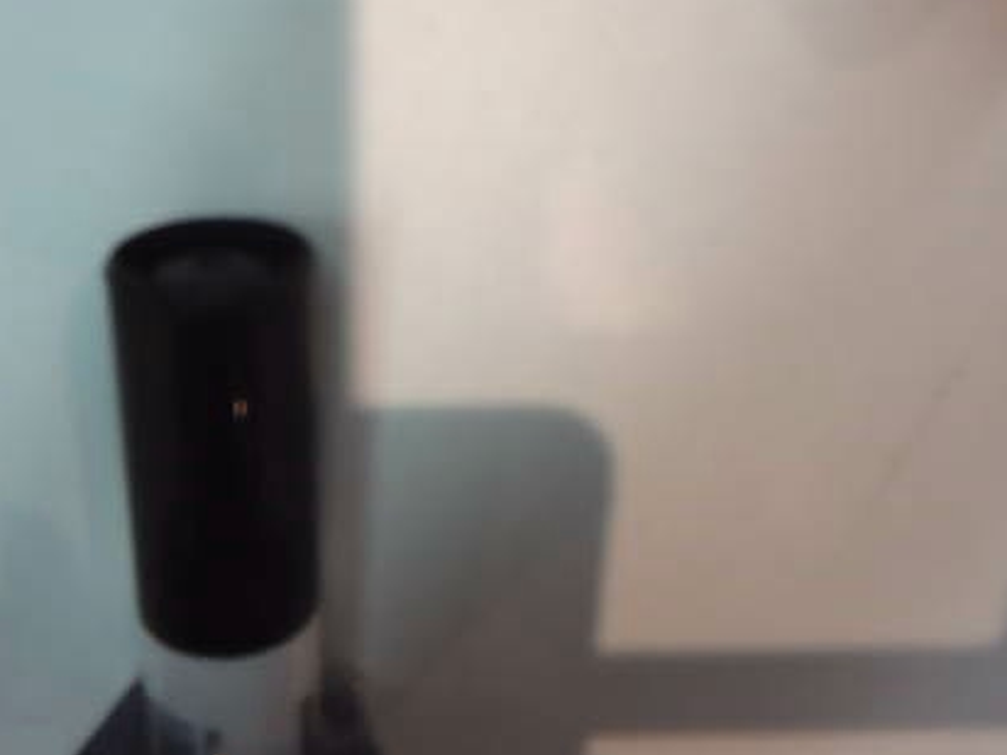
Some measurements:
length estimate for the black cap near (208,296) = 3.2 cm
the black cap near (208,296) measured width = 1.3 cm
